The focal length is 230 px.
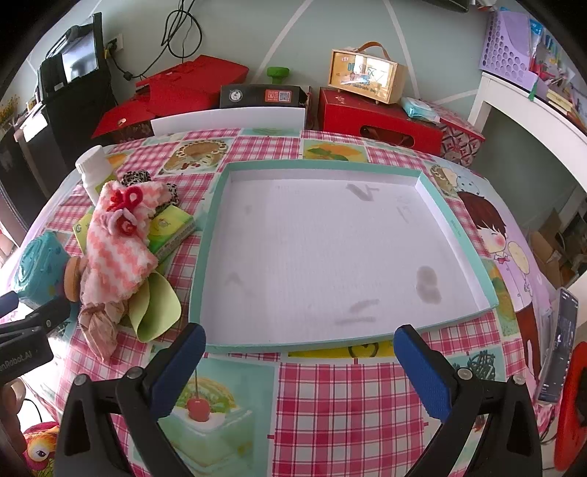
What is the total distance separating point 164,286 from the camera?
16.8 centimetres

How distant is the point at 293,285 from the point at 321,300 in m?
0.029

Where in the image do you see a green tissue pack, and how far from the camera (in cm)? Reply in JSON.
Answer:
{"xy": [172, 228], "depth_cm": 21.1}

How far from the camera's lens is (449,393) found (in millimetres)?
52

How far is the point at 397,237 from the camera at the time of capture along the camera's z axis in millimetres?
246

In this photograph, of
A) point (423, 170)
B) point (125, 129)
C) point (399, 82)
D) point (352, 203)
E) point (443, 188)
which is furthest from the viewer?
point (125, 129)

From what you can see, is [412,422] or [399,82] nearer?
[412,422]

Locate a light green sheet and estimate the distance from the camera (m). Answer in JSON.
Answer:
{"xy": [154, 311], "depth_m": 0.165}

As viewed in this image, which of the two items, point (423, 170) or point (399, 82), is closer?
point (423, 170)

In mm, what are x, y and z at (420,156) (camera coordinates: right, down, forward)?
(262, -219, 393)

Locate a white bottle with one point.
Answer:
[93,172]

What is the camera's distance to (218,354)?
0.165m

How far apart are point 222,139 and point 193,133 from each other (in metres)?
0.093

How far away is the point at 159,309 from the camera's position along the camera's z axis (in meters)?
0.164

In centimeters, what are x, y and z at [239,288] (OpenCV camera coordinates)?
(-5.2, 2.7, 19.8)

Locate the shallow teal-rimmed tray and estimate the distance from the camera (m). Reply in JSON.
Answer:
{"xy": [200, 275], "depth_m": 0.180}

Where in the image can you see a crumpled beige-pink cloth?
(98, 319)

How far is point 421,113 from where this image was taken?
441mm

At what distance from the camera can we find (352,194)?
28.7 centimetres

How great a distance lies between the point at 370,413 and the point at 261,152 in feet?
1.259

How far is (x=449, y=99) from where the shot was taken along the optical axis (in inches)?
20.75

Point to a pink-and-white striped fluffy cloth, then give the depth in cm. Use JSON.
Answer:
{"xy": [117, 250], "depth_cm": 15.2}

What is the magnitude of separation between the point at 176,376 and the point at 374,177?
0.330 m
